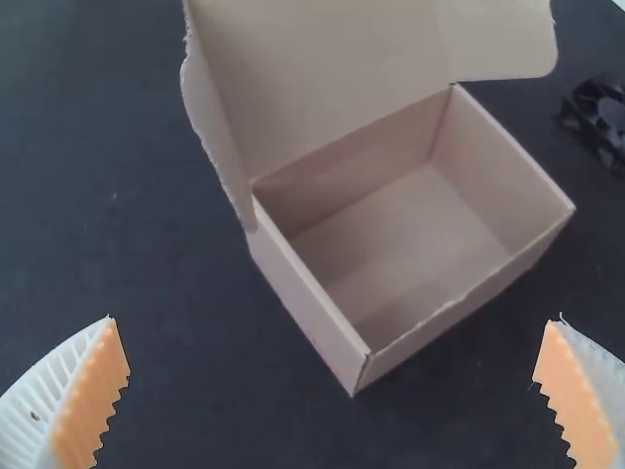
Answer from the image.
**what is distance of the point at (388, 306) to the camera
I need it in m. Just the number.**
0.374

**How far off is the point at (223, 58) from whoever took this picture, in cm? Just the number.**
27.9

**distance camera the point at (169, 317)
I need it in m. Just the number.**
0.369

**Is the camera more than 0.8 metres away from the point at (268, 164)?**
no

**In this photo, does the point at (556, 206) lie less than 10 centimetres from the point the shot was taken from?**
no

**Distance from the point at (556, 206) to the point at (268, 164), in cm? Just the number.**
18.5

